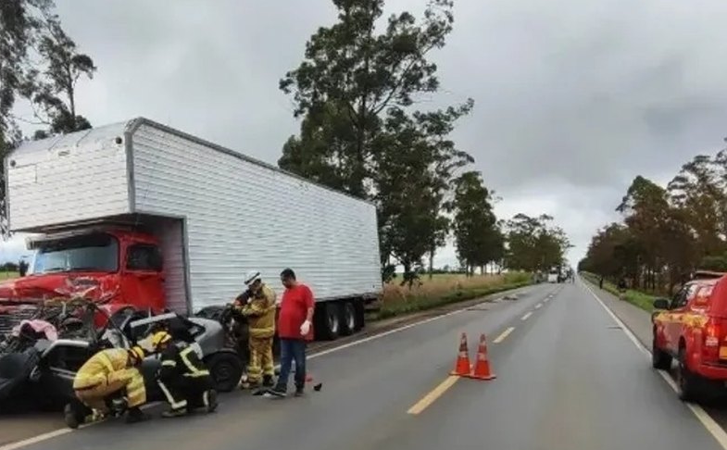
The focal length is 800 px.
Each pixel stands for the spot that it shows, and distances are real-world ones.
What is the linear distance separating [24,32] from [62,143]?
646 inches

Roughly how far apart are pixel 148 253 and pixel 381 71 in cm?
2645

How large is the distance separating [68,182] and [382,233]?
25.3m

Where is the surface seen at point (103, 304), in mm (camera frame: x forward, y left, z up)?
(11692, 3776, -1149)

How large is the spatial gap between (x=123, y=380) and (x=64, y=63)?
1141 inches

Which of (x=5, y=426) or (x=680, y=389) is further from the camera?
(x=680, y=389)

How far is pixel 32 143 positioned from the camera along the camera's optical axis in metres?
13.9

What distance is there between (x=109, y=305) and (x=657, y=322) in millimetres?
9676

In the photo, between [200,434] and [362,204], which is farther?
[362,204]

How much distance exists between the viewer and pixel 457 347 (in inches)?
722

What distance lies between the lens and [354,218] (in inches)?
968

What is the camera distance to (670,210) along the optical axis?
163 ft

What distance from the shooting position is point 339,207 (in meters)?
23.1

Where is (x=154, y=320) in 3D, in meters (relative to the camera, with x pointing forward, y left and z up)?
(10.70, 2.78, -1.27)

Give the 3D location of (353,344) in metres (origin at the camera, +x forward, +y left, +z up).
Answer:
(19.52, 0.25, -2.91)

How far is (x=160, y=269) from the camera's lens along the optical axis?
13627 millimetres

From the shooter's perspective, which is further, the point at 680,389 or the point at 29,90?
the point at 29,90

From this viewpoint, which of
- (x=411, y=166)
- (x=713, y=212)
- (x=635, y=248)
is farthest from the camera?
(x=635, y=248)

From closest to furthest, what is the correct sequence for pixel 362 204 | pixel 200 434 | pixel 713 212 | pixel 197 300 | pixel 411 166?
1. pixel 200 434
2. pixel 197 300
3. pixel 362 204
4. pixel 411 166
5. pixel 713 212

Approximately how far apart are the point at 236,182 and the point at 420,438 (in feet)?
30.6

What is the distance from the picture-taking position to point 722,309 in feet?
32.9

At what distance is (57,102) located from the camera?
34130mm

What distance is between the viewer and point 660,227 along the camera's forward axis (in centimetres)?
4959
